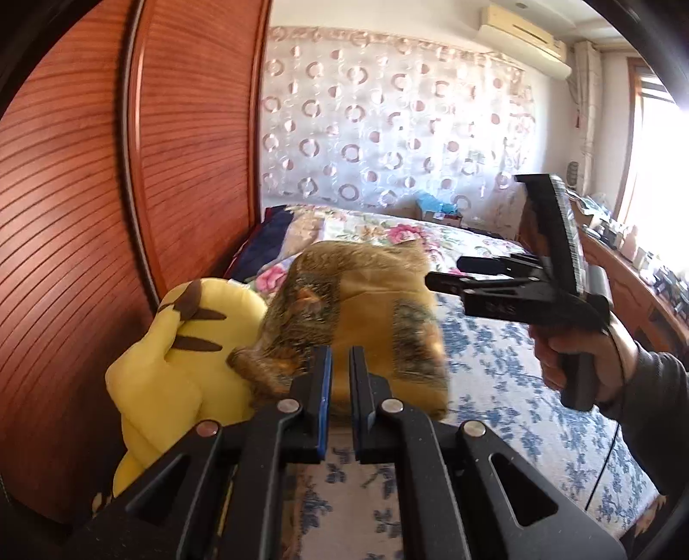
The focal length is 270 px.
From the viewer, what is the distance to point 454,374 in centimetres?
24.7

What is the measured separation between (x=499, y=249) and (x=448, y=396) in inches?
53.50

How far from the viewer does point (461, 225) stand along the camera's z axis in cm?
197.8

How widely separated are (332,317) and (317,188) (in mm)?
1903

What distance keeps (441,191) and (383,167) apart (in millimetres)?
504

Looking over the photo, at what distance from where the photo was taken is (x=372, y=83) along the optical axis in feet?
4.881

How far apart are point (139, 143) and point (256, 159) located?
0.703 m

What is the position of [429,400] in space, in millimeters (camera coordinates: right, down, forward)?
(66, 86, 179)

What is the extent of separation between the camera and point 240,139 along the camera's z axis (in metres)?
0.854

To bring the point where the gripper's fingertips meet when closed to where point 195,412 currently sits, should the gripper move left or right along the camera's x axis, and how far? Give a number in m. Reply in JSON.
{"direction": "left", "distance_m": 0.175}

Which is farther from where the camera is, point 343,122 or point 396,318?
point 343,122

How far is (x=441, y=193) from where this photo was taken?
6.318 feet

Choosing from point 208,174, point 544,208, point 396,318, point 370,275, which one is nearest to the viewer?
point 544,208

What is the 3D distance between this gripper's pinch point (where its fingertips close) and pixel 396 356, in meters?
0.089

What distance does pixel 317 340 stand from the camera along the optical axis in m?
0.235

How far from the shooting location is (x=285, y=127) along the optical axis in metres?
1.709

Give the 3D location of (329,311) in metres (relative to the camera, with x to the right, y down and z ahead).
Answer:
(-0.013, 0.026, 0.267)

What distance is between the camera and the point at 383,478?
15.8 centimetres

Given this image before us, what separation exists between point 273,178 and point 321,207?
87.3 cm

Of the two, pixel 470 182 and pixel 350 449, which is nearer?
pixel 350 449

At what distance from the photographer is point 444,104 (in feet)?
4.992

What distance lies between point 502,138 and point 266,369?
7.481 ft

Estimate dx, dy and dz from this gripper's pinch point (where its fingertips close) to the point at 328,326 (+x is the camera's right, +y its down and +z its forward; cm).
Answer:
(-1.2, 0.3, 11.6)

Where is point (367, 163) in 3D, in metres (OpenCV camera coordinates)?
(0.195, -0.928, 1.847)

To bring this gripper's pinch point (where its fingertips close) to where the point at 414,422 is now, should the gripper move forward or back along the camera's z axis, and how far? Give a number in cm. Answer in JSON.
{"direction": "back", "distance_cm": 6.3}

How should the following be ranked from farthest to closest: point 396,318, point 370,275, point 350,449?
point 370,275
point 396,318
point 350,449

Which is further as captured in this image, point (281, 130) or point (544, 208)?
point (281, 130)
